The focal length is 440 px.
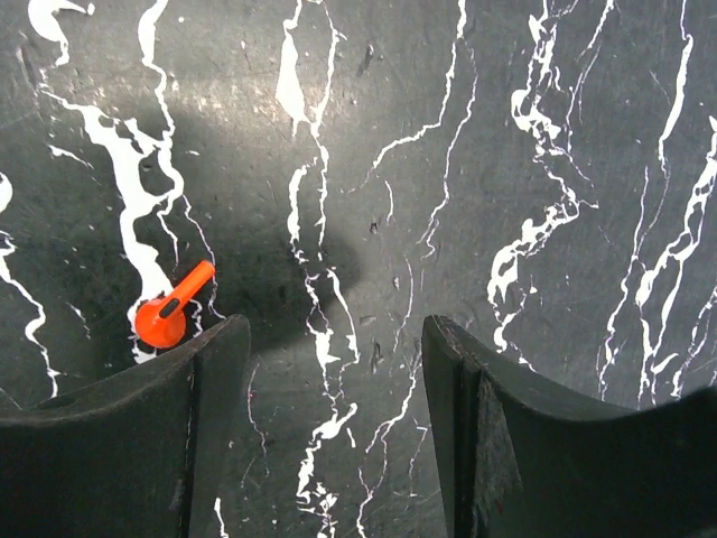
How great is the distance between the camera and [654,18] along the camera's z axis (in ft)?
0.663

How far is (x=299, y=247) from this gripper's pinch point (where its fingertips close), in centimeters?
3.4

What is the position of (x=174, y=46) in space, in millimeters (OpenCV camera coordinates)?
(-56, -69, 133)

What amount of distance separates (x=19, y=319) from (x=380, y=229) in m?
0.126

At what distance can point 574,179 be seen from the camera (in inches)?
8.23

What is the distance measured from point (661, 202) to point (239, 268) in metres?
0.226

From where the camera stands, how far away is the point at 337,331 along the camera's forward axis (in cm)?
18.2

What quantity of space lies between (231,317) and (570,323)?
0.182 m

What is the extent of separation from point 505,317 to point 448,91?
0.109 metres

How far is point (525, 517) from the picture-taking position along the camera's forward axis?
7.0 centimetres

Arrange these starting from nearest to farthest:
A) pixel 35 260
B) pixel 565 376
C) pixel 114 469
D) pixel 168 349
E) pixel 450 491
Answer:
pixel 114 469
pixel 450 491
pixel 35 260
pixel 168 349
pixel 565 376

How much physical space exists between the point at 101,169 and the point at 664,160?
0.855ft

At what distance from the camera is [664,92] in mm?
217

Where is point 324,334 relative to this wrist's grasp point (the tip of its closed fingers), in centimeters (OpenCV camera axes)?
(-0.6, 0.8, 3.0)

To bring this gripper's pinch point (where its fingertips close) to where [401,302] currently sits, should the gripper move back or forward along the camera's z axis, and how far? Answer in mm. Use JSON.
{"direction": "forward", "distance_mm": 41}

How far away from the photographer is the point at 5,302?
5.27 inches

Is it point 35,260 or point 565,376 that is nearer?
point 35,260

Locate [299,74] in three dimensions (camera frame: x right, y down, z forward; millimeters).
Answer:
(-20, -68, 149)

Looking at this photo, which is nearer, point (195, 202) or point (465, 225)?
point (195, 202)

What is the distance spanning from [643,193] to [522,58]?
107 mm

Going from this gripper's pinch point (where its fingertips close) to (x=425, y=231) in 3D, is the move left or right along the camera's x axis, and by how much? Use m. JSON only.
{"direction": "right", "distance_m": 0.036}

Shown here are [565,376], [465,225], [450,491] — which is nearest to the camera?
[450,491]

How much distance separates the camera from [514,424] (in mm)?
68

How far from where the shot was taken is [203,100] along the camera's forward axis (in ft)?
0.459

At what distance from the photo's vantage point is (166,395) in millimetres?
81

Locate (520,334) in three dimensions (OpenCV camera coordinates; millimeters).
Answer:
(82, 31, 223)

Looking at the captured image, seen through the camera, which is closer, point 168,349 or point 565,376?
point 168,349
